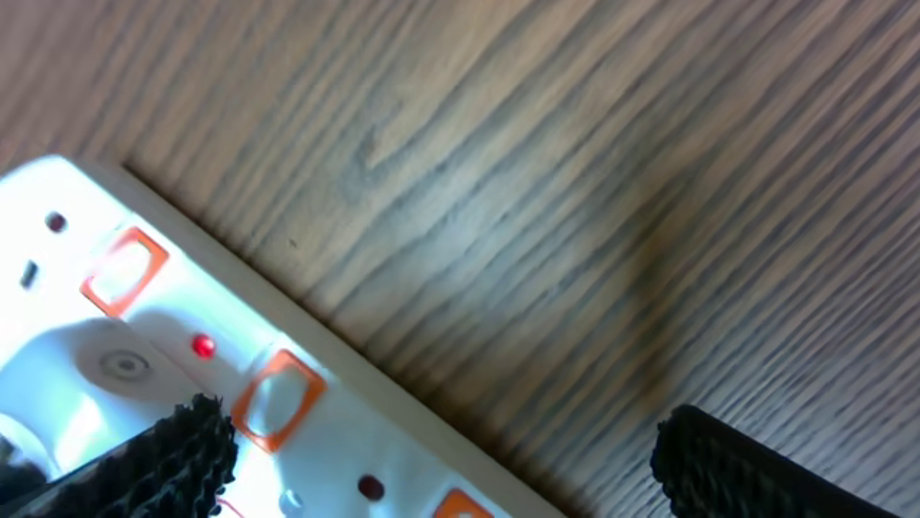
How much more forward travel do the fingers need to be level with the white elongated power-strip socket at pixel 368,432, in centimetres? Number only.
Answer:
1.2
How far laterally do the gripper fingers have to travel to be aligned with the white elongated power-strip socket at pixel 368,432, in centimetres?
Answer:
left: 2.1
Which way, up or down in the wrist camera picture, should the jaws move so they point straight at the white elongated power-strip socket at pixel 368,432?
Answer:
down
